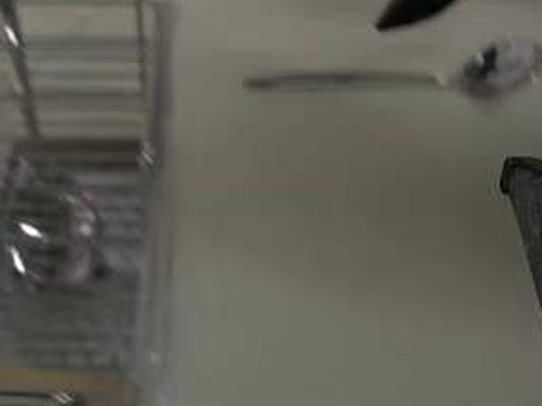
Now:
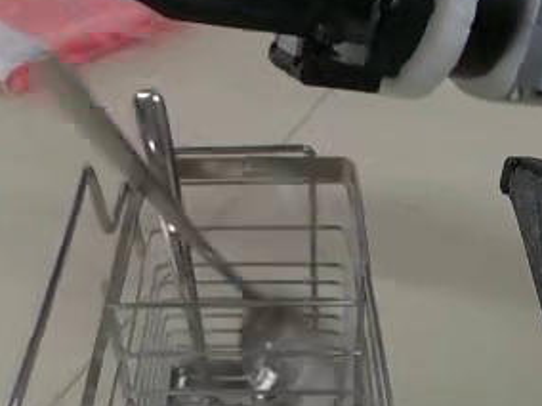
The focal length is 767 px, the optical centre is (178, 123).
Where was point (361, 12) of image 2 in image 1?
moved
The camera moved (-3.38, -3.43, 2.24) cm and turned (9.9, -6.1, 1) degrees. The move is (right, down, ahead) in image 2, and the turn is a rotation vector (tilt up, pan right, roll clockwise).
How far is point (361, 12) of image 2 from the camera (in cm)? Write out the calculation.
Same point in image 1: it moved, so can't triangulate
Depth by eye: about 22.9 cm
